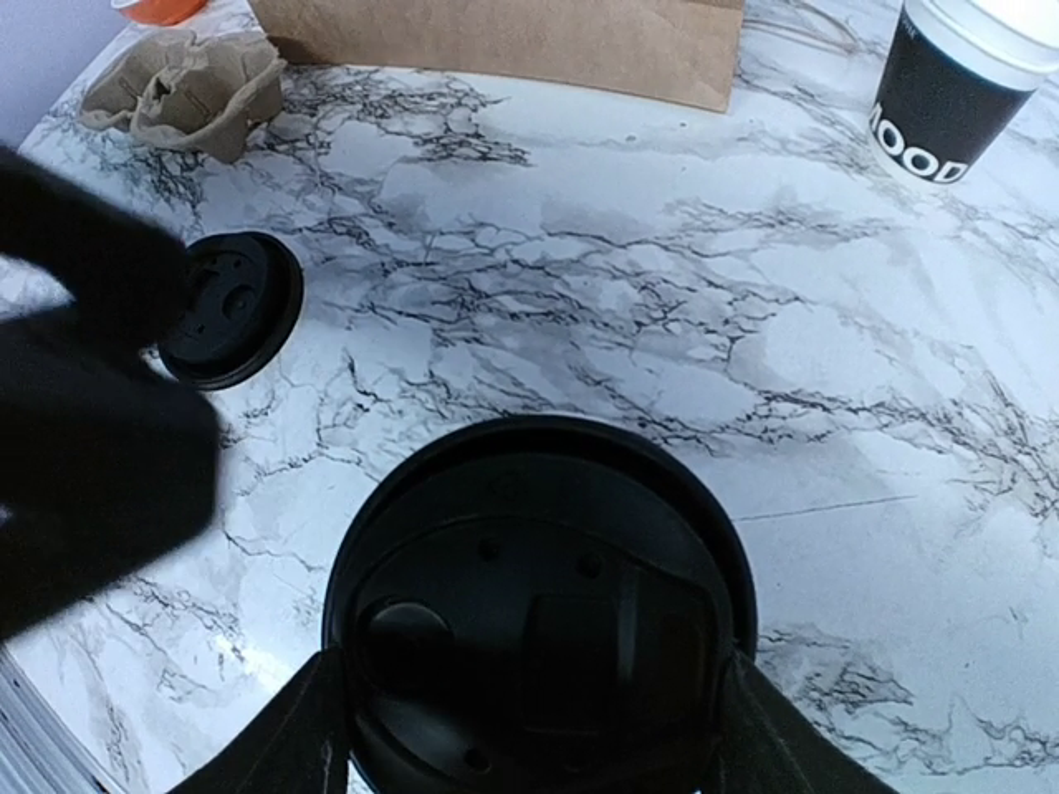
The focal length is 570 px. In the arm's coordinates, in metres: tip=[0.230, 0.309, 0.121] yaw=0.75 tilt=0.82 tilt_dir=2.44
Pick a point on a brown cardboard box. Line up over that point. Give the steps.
Brown cardboard box: pixel (670, 50)
Where the gripper would land: (522, 680)
Gap right in the image ≈ 0.074 m
Gap up in the image ≈ 0.275 m
Image right, in the arm's axes = (cos(yaw), sin(yaw)) = (cos(0.75), sin(0.75)) = (0.732, 0.682)
Image up, in the arm's axes = (-sin(yaw), cos(yaw)) = (-0.682, 0.732)
Move = gap right × image right + gap up × image up = 0.074 × (0.732, 0.682) + 0.275 × (-0.682, 0.732) = (-0.133, 0.252) m
Goal = tip + move = (0.230, 0.309) + (-0.133, 0.252) = (0.097, 0.561) m
Length of the move = √((-0.133)² + 0.252²) = 0.285 m
Lined up already (within 0.02 m)? 0.285 ≥ 0.02, so no
